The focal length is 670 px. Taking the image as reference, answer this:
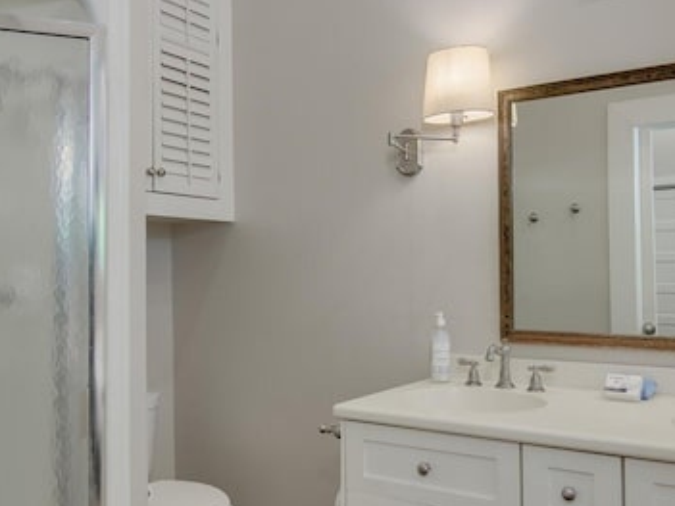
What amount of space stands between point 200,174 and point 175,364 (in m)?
0.89

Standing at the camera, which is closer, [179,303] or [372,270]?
[372,270]

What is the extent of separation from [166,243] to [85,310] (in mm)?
1399

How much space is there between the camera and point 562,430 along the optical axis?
1420 mm

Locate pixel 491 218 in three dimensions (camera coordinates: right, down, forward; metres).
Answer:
(0.50, -0.11, 2.12)

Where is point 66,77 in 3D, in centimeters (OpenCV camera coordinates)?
(-61, -40, 163)

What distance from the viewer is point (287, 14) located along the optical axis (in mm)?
2686

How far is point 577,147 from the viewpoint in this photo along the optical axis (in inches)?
77.8

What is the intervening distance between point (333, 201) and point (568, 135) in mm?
907

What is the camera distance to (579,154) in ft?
6.48

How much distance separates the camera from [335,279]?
8.25 ft

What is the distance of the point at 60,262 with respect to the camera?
1.64 metres

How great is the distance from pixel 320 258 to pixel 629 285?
115cm

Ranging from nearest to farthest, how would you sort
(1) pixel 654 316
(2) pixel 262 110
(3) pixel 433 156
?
(1) pixel 654 316, (3) pixel 433 156, (2) pixel 262 110

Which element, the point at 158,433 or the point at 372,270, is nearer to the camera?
the point at 372,270

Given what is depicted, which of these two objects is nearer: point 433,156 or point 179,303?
point 433,156

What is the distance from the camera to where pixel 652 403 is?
5.51ft

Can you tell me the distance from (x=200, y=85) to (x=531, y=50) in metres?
1.31

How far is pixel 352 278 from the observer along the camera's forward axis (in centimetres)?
247

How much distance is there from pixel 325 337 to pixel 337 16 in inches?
47.2

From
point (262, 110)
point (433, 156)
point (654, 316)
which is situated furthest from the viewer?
point (262, 110)

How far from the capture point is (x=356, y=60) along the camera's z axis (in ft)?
8.13

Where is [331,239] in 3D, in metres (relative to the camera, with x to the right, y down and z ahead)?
(-0.01, -0.05, 2.53)
